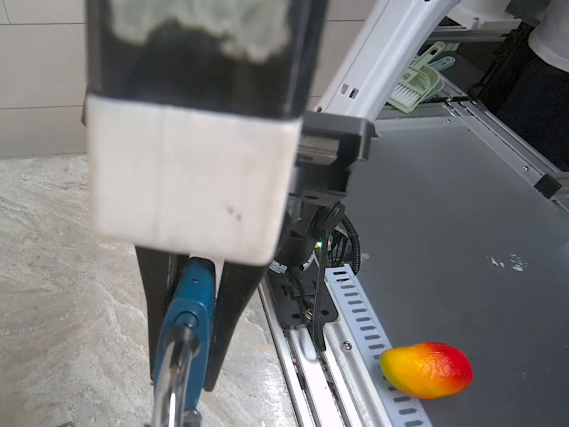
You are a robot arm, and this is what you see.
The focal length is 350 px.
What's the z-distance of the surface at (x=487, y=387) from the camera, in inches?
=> Depth: 17.1 inches.
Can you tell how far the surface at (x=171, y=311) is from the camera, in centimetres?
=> The depth is 10.7 centimetres.
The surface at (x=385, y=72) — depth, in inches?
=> Roughly 14.1 inches from the viewpoint.
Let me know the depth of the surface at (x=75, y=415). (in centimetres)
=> That's 29.5 centimetres.
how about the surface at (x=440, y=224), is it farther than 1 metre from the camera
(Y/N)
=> N.
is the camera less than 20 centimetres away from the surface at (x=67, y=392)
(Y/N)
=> N.
